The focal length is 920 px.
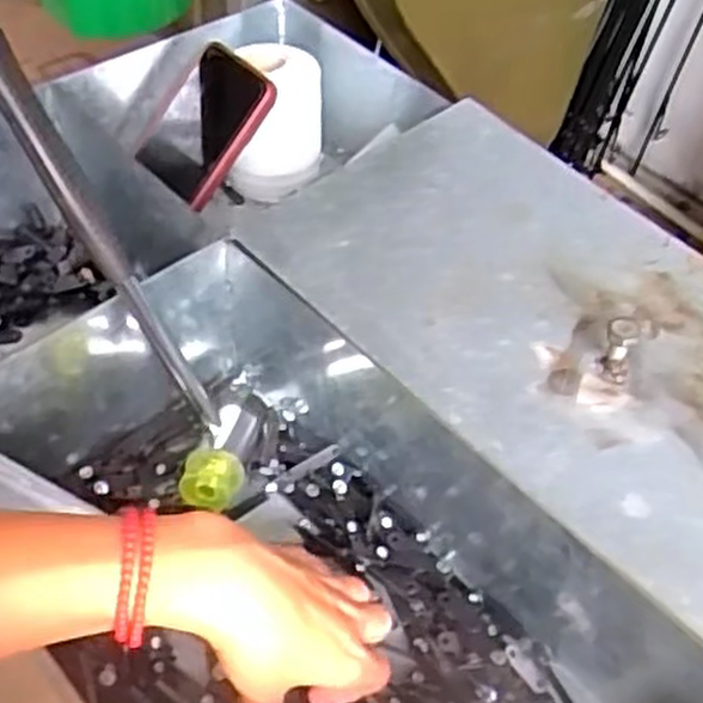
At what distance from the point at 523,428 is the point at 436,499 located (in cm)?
10.7

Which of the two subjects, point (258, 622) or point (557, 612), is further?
point (557, 612)

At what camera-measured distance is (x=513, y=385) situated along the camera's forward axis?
18.37 inches

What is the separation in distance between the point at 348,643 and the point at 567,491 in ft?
0.401

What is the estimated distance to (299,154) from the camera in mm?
719

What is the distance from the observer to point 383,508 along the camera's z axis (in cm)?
54.0

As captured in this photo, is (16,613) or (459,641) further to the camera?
(459,641)

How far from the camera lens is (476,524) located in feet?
1.703

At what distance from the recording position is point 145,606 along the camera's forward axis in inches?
13.79

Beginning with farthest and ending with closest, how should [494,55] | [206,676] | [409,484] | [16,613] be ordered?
[494,55] > [409,484] > [206,676] > [16,613]

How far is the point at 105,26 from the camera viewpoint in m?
0.904

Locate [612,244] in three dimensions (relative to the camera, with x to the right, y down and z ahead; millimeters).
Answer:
(153, -63, 533)

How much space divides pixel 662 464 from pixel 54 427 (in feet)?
1.172

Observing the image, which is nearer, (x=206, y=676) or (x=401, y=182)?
(x=206, y=676)

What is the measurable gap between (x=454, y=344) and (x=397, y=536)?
0.397 feet

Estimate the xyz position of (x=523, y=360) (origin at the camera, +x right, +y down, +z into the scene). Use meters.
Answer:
(0.090, 0.005, 0.477)

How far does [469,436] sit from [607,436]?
6.8 centimetres

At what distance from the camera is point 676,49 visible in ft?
5.610

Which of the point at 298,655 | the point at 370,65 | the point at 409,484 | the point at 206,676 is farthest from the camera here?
the point at 370,65

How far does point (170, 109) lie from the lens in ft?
2.285

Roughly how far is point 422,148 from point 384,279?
11.4 cm

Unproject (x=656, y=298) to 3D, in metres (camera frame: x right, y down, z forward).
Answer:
(0.170, -0.030, 0.506)

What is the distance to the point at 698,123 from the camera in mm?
1806
